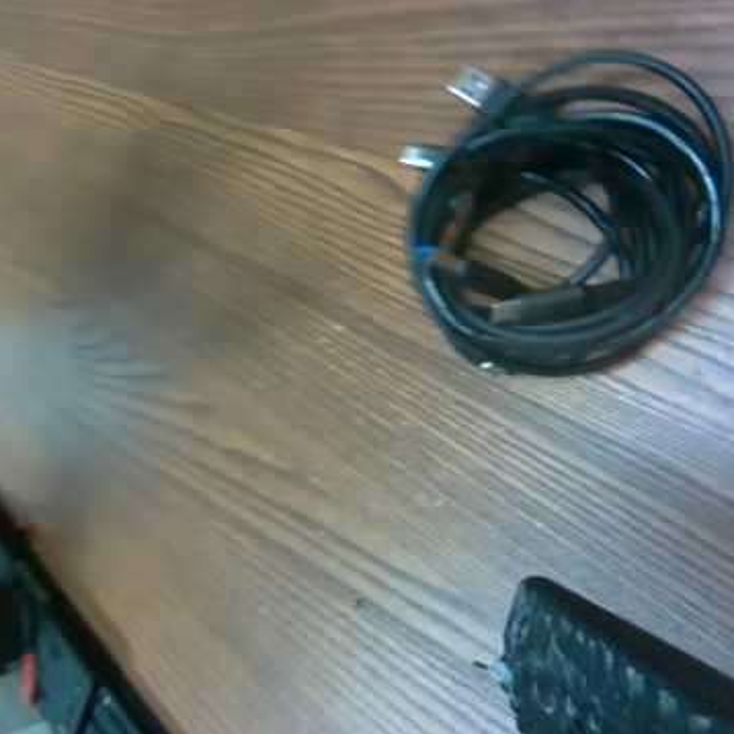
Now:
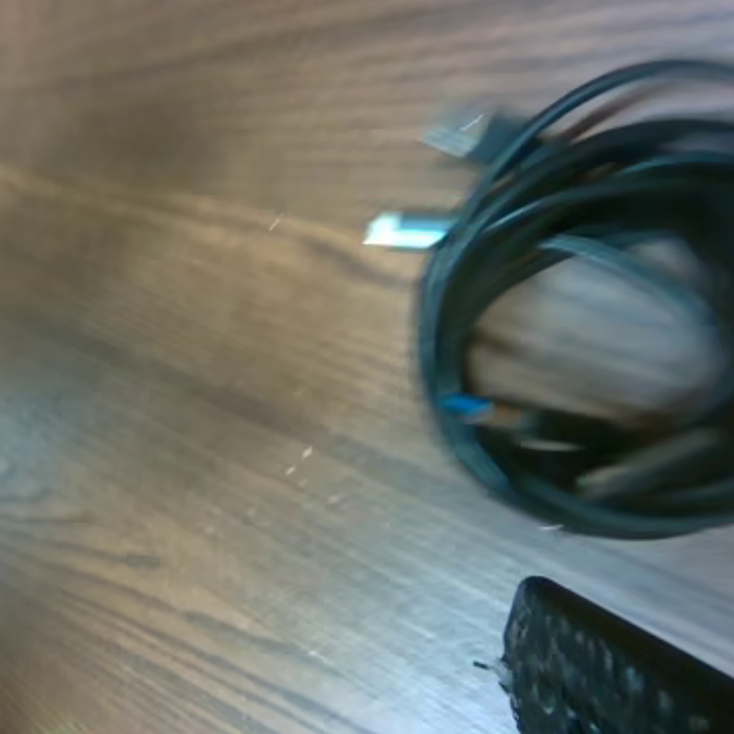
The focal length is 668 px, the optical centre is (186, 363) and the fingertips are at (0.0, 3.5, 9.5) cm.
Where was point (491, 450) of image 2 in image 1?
[437, 283]
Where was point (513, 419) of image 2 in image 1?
[453, 263]
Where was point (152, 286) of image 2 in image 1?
[250, 197]
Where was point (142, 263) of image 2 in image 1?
[246, 179]
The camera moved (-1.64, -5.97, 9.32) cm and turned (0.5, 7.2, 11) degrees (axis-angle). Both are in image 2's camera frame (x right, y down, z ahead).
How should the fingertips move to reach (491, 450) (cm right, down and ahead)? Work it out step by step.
Same point in image 1: (437, 283)
Lens distortion: small
With the camera's turn undone = (437, 283) rotated by (-0.5, -7.2, -11) degrees = (327, 255)
Parallax in y = 255 − 450 = -195 px
Pixels from centre = 255 − 363 = -108 px
Depth = (focal length × move down − pixels from centre × move ahead) / parallax = (668 × (-5.97) − (-108) × 9.32) / (-195) = (-3987.96 − (-1006.56)) / (-195) = -2981.4 / (-195) = 15.3 cm
Right of the camera = (x − centre x) × depth / focal length = (491 − 186) × 15.3 / 668 = 7.0 cm
Down from the camera = (y − centre y) × depth / focal length = (450 − 363) × 15.3 / 668 = 2.0 cm
From the fingertips = (right, down, depth) − fingertips = (7.0, 2.0, 15.3) − (0.0, 3.5, 9.5) = (7.0, -1.5, 5.8) cm
Between the fingers? no
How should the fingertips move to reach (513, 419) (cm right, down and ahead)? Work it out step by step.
Same point in image 1: (453, 263)
Lens distortion: small
With the camera's turn undone = (453, 263) rotated by (-0.5, -7.2, -11) degrees = (338, 233)
Parallax in y = 233 − 419 = -186 px
Pixels from centre = 233 − 363 = -130 px
Depth = (focal length × move down − pixels from centre × move ahead) / parallax = (668 × (-5.97) − (-130) × 9.32) / (-186) = (-3987.96 − (-1211.6)) / (-186) = -2776.36 / (-186) = 14.9 cm
Right of the camera = (x − centre x) × depth / focal length = (513 − 186) × 14.9 / 668 = 7.3 cm
Down from the camera = (y − centre y) × depth / focal length = (419 − 363) × 14.9 / 668 = 1.2 cm
From the fingertips = (right, down, depth) − fingertips = (7.3, 1.2, 14.9) − (0.0, 3.5, 9.5) = (7.3, -2.3, 5.4) cm
Between the fingers? no
